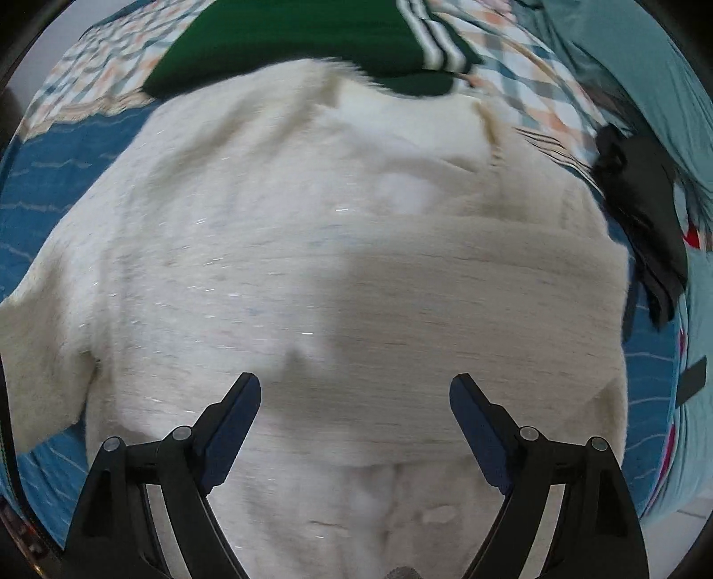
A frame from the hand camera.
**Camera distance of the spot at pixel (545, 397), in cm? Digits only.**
11.5

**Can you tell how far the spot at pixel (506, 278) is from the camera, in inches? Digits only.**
5.1

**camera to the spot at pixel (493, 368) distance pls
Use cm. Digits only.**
12.0

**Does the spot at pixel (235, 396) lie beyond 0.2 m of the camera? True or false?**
false

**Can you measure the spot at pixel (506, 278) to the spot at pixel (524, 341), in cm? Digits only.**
3.4

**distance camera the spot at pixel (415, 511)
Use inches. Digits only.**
4.0

